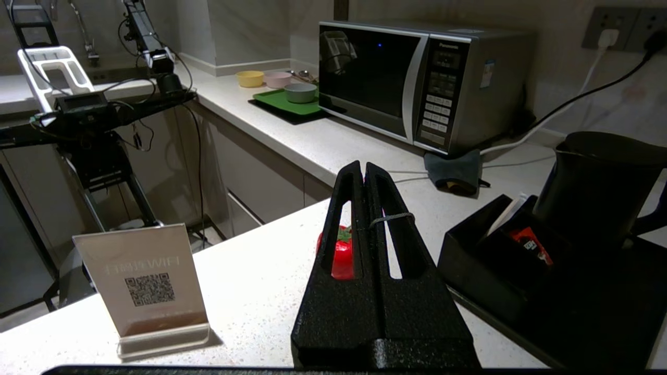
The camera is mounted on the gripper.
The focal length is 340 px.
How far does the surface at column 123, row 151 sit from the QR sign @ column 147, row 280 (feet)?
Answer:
3.2 ft
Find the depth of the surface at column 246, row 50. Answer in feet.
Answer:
5.1 ft
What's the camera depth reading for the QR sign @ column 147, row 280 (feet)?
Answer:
1.2 ft
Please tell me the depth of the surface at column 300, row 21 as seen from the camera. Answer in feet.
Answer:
5.1 ft
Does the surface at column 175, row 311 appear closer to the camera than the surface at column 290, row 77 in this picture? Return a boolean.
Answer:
true
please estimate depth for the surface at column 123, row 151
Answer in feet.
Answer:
3.8 ft
